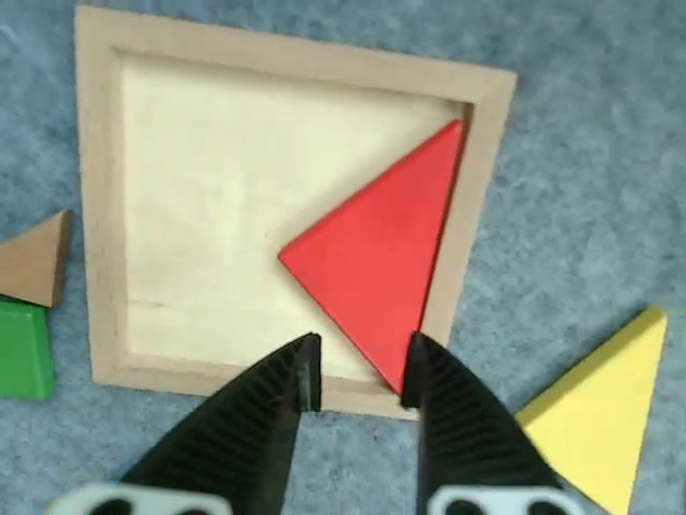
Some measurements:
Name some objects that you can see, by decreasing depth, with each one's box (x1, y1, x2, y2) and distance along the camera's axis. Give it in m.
- yellow triangle block: [517, 307, 667, 515]; 0.174 m
- green block: [0, 301, 55, 400]; 0.164 m
- red triangle block: [279, 121, 463, 392]; 0.152 m
- brown triangle block: [0, 210, 71, 307]; 0.152 m
- square wooden tray: [76, 6, 516, 417]; 0.145 m

